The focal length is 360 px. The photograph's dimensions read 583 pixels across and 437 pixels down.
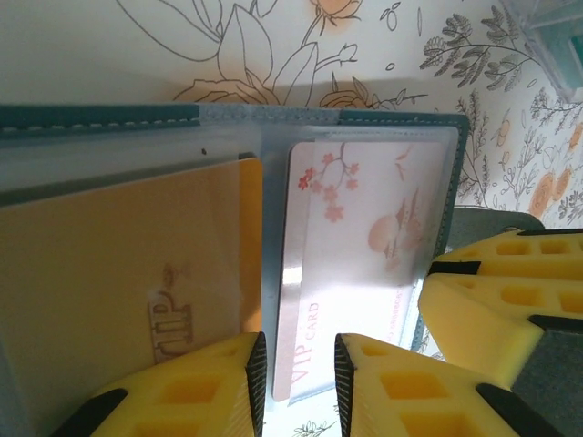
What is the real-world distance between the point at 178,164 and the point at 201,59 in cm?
2.9

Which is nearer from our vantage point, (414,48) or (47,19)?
(47,19)

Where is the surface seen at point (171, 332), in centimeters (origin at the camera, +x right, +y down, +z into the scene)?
(-2.5, 2.3, 7.2)

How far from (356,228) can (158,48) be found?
68mm

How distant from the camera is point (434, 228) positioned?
0.124m

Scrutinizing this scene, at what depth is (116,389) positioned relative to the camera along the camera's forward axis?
0.207 feet

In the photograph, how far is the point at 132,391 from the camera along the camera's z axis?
0.062 meters

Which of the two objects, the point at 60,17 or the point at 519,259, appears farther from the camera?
the point at 519,259

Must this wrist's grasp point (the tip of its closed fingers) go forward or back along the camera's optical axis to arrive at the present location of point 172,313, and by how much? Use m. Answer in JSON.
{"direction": "back", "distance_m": 0.023}

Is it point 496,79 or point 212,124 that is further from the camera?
point 496,79

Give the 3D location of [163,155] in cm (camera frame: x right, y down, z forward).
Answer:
(-2.4, -1.2, 6.5)

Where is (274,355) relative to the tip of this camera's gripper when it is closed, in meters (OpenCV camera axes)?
(-0.008, 0.008, 0.016)

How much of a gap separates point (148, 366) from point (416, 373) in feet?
0.175

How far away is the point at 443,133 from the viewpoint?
0.111m

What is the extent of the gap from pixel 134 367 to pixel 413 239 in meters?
0.090

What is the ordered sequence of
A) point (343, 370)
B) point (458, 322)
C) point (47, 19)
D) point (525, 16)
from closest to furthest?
point (47, 19) < point (343, 370) < point (458, 322) < point (525, 16)

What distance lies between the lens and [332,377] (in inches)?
5.09

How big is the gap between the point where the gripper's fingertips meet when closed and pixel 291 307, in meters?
0.013

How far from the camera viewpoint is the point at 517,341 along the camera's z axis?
87mm

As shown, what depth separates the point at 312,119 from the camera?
0.304 feet

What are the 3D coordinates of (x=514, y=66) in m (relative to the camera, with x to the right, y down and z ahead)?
(0.106, -0.074, 0.169)

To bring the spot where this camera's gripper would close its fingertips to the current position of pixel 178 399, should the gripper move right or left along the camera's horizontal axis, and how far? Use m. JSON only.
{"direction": "left", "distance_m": 0.024}

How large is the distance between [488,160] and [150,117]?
175mm

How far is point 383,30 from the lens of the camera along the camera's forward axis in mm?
110

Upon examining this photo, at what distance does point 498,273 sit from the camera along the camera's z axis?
117 millimetres

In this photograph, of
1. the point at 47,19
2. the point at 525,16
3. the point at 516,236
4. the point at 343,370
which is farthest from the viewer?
the point at 525,16

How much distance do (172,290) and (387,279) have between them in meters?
0.075
